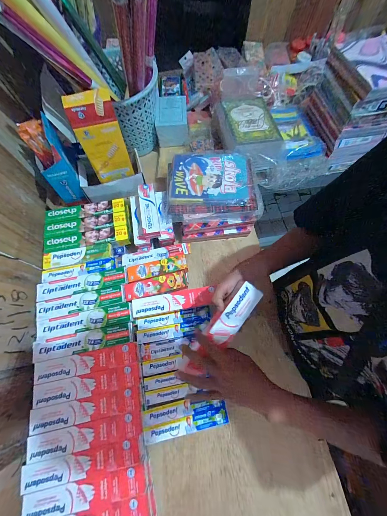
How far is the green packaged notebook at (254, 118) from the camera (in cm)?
65.7
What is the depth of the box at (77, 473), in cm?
43.1
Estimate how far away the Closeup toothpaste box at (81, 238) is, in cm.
60.0
